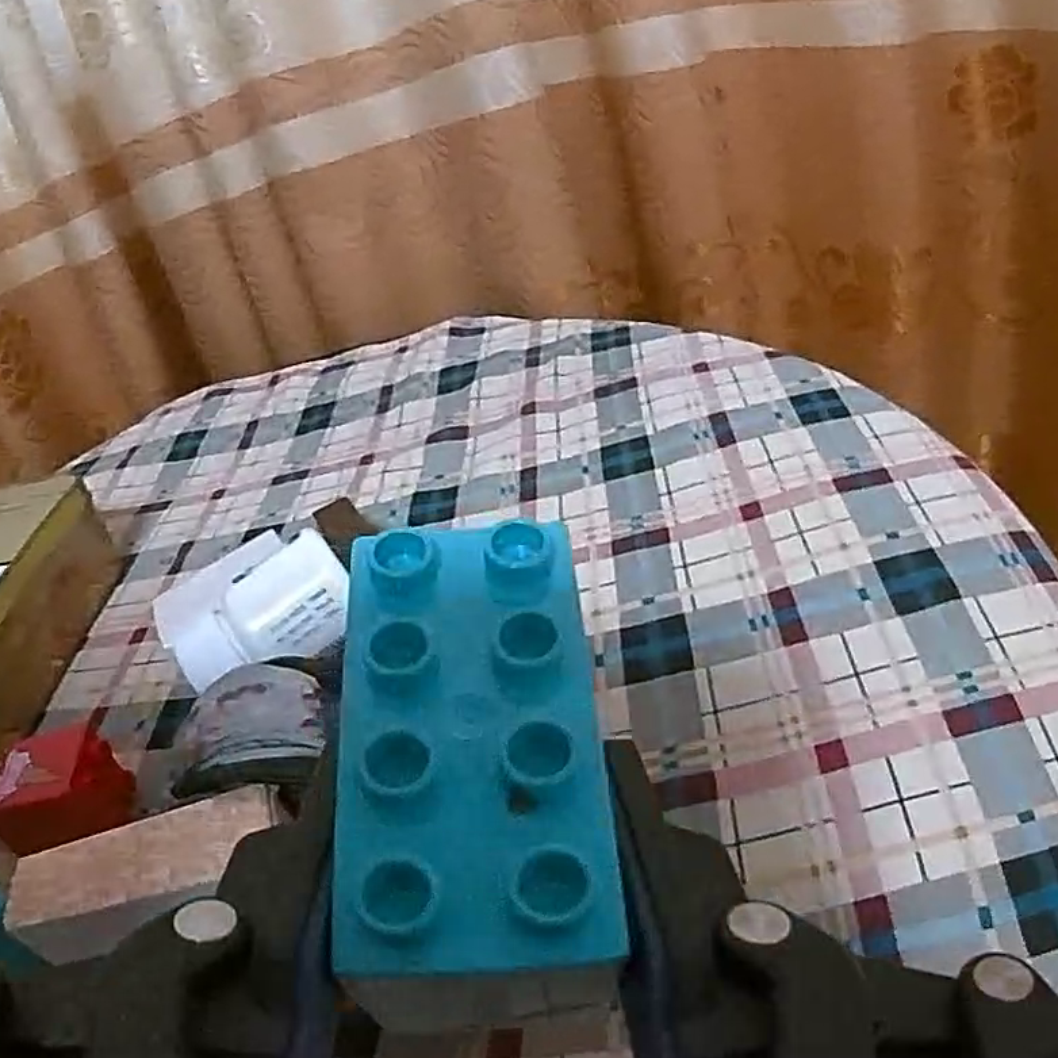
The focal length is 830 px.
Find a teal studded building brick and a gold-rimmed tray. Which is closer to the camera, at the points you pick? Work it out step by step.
Teal studded building brick: at (478, 767), depth ~ 9.2 cm
Gold-rimmed tray: at (16, 643), depth ~ 29.4 cm
Comparison: 9.2 < 29.4
Closer to the camera: teal studded building brick
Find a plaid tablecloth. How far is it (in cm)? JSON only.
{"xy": [870, 643], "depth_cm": 21.1}
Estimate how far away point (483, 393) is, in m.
0.405
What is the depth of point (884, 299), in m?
0.551
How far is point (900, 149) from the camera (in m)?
0.474
